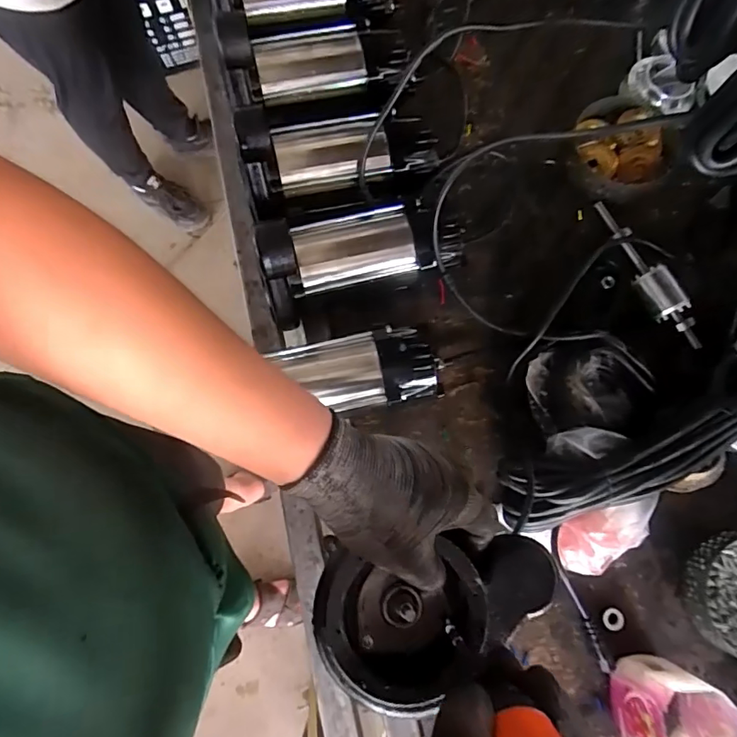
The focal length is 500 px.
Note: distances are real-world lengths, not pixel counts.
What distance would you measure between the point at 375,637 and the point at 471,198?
0.54 metres

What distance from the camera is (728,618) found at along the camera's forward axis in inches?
21.47

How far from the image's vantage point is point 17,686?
20.4cm

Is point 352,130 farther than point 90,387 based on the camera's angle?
Yes

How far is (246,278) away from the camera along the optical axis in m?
0.64

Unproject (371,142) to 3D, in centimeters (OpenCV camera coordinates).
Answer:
(0.3, -26.4, 58.1)

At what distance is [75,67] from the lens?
1.01 meters

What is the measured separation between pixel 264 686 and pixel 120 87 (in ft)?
5.17

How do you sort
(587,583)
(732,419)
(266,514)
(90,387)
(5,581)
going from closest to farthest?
(5,581), (90,387), (732,419), (587,583), (266,514)

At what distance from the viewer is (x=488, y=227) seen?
0.66 meters

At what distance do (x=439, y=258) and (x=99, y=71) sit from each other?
921 mm

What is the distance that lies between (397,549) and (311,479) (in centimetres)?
6.8

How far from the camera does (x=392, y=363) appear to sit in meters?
0.53

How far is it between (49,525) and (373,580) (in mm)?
208

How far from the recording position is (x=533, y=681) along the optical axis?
10.07 inches

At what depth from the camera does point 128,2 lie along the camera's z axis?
1.18 m

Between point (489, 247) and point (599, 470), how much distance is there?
0.31 m

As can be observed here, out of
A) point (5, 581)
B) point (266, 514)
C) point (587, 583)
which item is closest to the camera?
point (5, 581)

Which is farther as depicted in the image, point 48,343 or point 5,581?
point 48,343

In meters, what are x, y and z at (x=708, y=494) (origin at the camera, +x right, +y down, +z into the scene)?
(0.399, 0.148, 0.584)

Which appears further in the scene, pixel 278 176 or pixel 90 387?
pixel 278 176

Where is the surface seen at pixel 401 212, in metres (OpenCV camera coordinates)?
(0.038, -0.178, 0.566)

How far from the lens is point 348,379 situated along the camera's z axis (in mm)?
541
